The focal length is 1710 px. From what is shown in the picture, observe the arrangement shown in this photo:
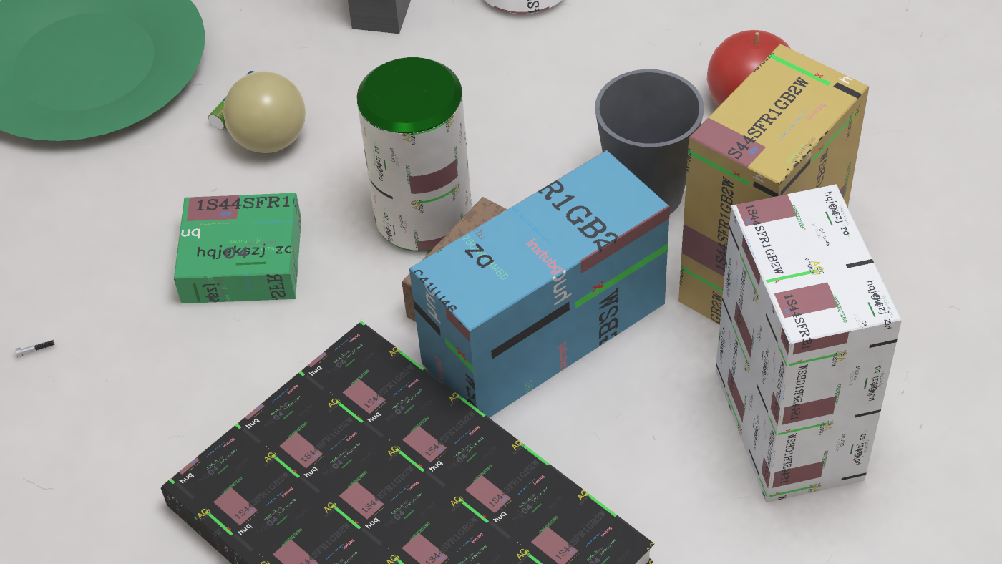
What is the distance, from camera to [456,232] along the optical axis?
43.42 inches

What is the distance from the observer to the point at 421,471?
39.79 inches

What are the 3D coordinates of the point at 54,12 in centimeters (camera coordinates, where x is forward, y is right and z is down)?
(129.8, -33.9, -20.4)

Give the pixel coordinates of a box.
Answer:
(764, 157)

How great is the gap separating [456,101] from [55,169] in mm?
321

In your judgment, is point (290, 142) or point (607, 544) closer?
point (607, 544)

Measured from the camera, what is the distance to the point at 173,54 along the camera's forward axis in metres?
1.26

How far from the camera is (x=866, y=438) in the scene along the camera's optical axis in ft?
3.22

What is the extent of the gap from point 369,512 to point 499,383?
11.3cm

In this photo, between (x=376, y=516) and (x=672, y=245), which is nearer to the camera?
(x=376, y=516)

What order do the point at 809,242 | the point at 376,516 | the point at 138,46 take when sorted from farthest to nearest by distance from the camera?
the point at 138,46 → the point at 376,516 → the point at 809,242

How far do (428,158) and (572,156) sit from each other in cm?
15.5

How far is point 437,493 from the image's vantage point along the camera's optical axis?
1001 mm

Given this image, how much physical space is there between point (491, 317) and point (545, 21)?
0.37m

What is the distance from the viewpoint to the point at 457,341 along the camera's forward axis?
1.00m

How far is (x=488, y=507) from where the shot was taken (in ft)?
3.26

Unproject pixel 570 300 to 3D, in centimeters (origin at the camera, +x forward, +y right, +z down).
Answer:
(102.9, 4.2, 1.1)

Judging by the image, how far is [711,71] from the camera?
3.881ft
